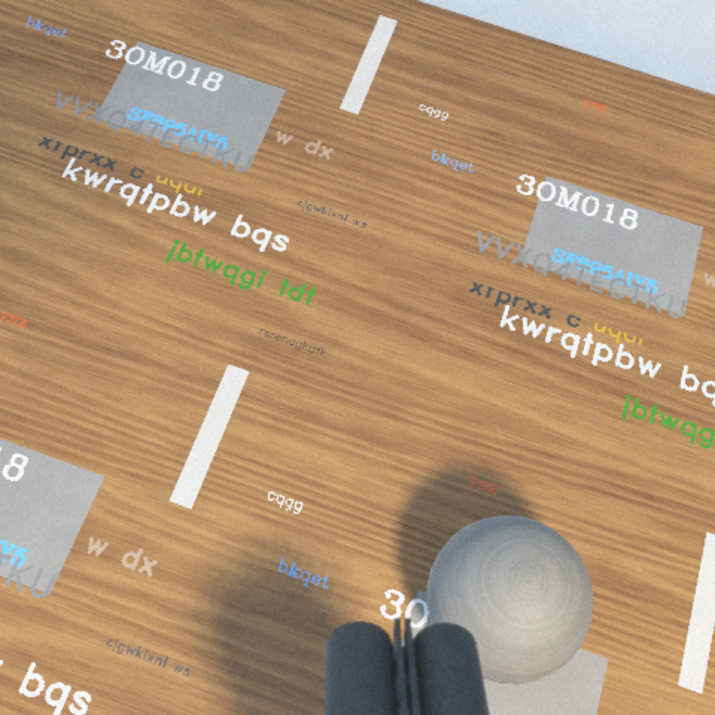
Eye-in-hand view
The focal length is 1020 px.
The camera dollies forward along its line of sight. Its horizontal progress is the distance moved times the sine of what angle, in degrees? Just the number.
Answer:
25
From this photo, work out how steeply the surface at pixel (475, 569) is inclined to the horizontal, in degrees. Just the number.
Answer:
36
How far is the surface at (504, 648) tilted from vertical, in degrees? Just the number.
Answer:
41
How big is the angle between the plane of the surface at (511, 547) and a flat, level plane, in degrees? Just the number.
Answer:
25
